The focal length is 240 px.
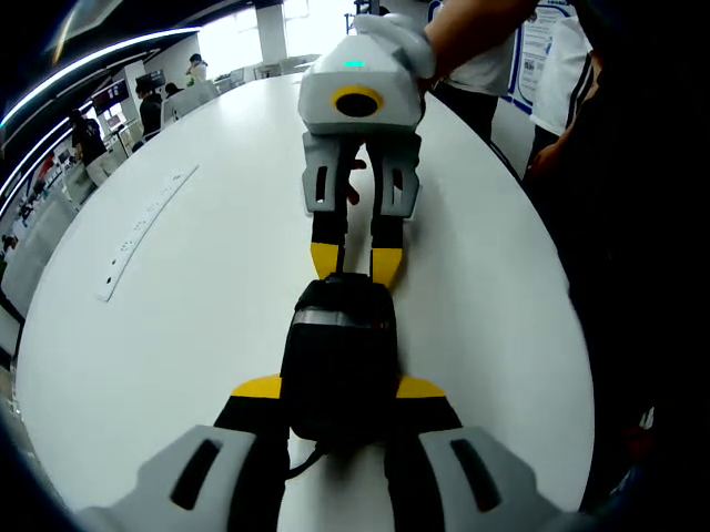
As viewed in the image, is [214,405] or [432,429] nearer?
[432,429]

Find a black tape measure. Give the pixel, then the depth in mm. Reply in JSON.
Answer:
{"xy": [338, 355], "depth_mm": 75}

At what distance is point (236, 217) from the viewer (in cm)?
24.5

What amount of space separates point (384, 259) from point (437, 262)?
71 millimetres

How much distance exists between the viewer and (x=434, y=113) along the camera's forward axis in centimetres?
49.4

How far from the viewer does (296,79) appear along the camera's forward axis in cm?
100.4

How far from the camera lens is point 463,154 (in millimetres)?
340

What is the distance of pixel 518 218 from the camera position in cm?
24.2

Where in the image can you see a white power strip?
(145, 227)

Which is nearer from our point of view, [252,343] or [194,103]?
[252,343]

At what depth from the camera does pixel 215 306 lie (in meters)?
0.178

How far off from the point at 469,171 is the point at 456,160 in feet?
0.113

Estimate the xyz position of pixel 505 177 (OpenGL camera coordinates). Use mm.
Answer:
(260, 150, -302)

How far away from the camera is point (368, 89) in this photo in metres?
0.093

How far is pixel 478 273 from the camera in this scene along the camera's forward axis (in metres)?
0.194

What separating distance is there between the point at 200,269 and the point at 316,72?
0.663 feet

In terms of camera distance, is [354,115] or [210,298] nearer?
[354,115]

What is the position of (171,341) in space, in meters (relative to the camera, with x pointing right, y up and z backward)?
(-0.155, -0.065, -0.156)

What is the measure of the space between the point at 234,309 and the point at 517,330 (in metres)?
0.242
